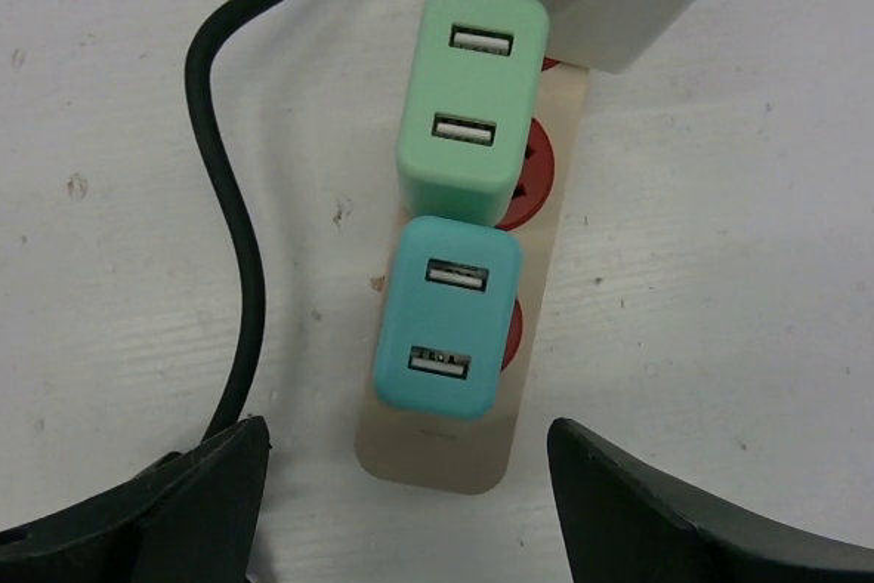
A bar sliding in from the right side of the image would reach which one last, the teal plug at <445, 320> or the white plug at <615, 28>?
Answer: the teal plug
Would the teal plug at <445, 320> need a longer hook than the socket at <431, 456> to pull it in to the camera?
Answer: no
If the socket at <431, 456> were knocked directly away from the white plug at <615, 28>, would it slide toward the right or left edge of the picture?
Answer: left
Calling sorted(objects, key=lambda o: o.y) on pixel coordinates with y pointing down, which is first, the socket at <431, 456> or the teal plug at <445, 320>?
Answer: the teal plug
